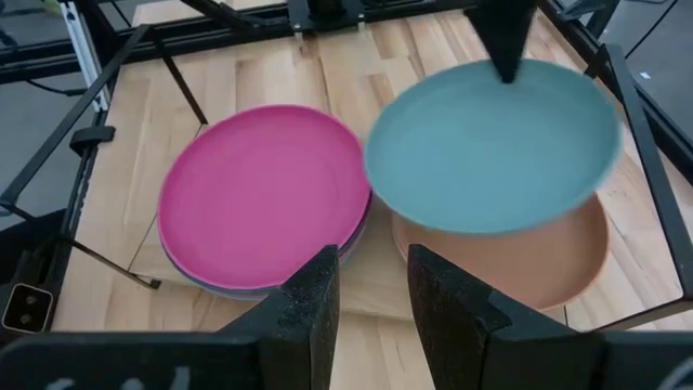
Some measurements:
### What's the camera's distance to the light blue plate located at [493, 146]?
27.6 centimeters.

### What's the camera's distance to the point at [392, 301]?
30.9 centimeters.

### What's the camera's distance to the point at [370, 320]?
34.0 centimeters.

